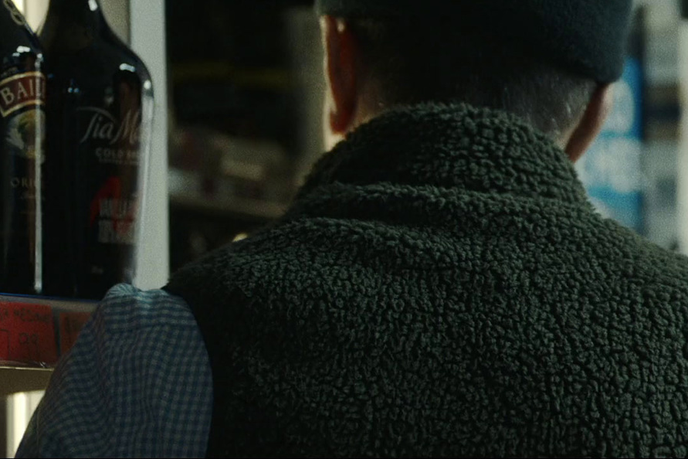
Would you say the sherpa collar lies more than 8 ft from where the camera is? No
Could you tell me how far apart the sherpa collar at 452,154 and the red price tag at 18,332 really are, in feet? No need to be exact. 1 ft
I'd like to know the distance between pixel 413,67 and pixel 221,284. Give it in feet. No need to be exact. 1 ft
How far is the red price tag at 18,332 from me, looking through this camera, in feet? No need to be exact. 5 ft
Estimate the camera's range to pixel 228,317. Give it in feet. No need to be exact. 5 ft
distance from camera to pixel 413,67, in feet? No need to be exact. 5 ft
